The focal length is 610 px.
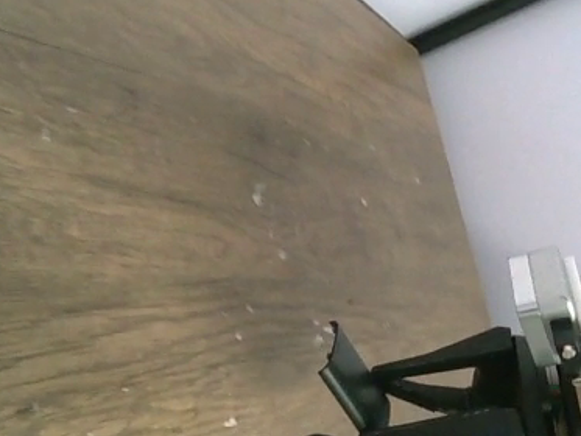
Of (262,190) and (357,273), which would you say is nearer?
(262,190)

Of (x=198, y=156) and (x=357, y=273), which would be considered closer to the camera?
(x=198, y=156)

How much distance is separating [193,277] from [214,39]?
0.191 m

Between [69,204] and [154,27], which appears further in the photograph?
[154,27]

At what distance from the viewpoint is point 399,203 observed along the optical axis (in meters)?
0.665

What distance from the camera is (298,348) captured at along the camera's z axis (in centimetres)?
41.8

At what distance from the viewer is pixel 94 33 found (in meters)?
0.348

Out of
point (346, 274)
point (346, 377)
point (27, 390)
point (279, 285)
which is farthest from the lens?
point (346, 274)

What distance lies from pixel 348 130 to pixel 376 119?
3.40 inches

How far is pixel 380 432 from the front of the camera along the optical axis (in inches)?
11.84

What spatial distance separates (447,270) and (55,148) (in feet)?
1.767

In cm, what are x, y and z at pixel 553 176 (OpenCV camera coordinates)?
(36.5, -5.7, 83.5)

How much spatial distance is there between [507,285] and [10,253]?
0.731 meters

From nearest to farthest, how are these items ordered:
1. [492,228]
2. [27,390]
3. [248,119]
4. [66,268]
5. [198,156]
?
[27,390], [66,268], [198,156], [248,119], [492,228]

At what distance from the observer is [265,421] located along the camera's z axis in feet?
1.194

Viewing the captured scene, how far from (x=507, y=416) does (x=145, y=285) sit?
0.626 ft

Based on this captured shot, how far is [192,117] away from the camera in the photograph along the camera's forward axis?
399mm

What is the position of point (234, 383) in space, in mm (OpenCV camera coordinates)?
(-32, 97, 351)

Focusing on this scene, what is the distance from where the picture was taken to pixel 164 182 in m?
0.356

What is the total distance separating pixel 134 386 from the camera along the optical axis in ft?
0.956

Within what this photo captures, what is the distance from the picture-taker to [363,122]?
64.8cm

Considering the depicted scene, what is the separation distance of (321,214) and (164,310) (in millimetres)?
211

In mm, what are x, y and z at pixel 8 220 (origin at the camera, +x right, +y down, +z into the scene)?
(-120, 1, 265)
